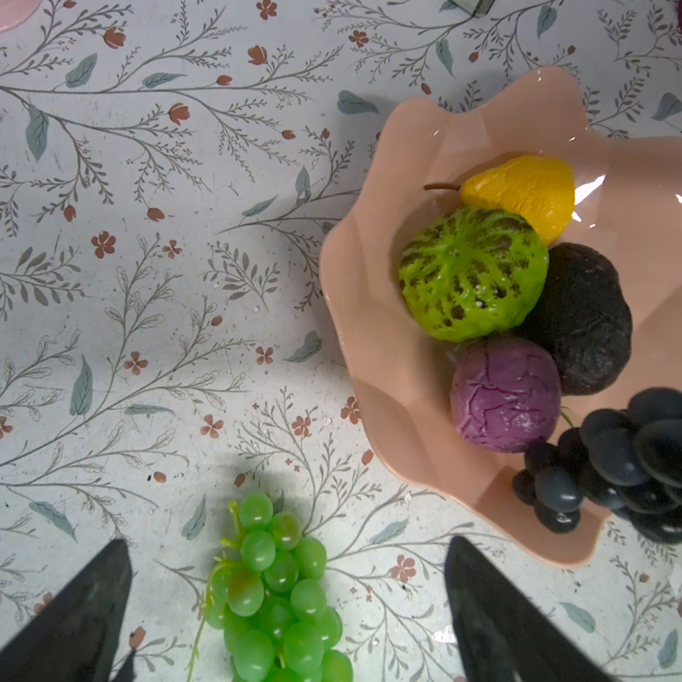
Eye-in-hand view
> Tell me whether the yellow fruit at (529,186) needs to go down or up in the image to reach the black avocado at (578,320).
down
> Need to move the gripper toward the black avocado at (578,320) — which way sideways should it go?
right
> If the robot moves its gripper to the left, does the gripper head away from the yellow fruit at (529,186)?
yes
